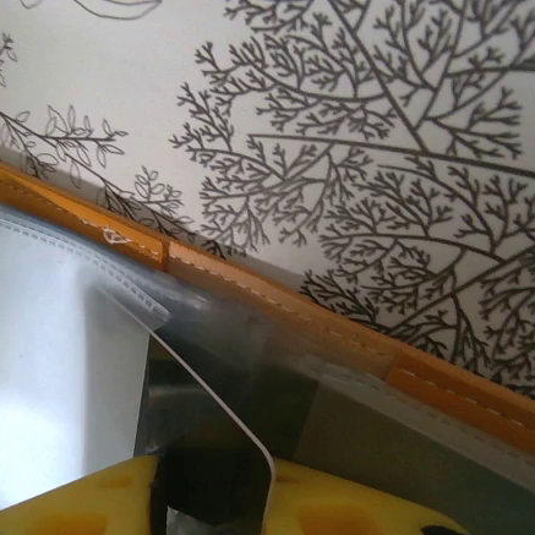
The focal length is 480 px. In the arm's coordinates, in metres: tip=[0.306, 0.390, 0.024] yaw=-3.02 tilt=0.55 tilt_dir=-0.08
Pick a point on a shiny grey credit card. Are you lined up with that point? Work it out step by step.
Shiny grey credit card: at (200, 410)
Going straight down, the gripper lands at: (203, 475)
Gap right in the picture ≈ 0.001 m
Gap up in the picture ≈ 0.015 m
Picture right, in the arm's axes = (cos(yaw), sin(yaw)) = (cos(-3.02), sin(-3.02)) = (-0.993, -0.121)
Picture up, in the arm's axes = (-sin(yaw), cos(yaw)) = (0.121, -0.993)
Move = gap right * picture right + gap up * picture up = 0.001 * (-0.993, -0.121) + 0.015 * (0.121, -0.993) = (0.001, -0.015) m
Goal = tip + move = (0.306, 0.390) + (0.001, -0.015) = (0.307, 0.375) m
Length of the move = sqrt(0.001^2 + (-0.015)^2) = 0.015 m
Lined up (within 0.02 m)? 0.015 < 0.02, so yes
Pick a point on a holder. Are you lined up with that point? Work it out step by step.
Holder: at (316, 321)
Going straight down, the gripper lands at: (203, 475)
Gap right in the picture ≈ 0.018 m
Gap up in the picture ≈ 0.033 m
Picture right, in the arm's axes = (cos(yaw), sin(yaw)) = (cos(-3.02), sin(-3.02)) = (-0.993, -0.121)
Picture up, in the arm's axes = (-sin(yaw), cos(yaw)) = (0.121, -0.993)
Move = gap right * picture right + gap up * picture up = 0.018 * (-0.993, -0.121) + 0.033 * (0.121, -0.993) = (-0.014, -0.035) m
Goal = tip + move = (0.306, 0.390) + (-0.014, -0.035) = (0.292, 0.355) m
Length of the move = sqrt((-0.014)^2 + (-0.035)^2) = 0.038 m
Lined up (within 0.02 m)? 0.038 >= 0.02, so no
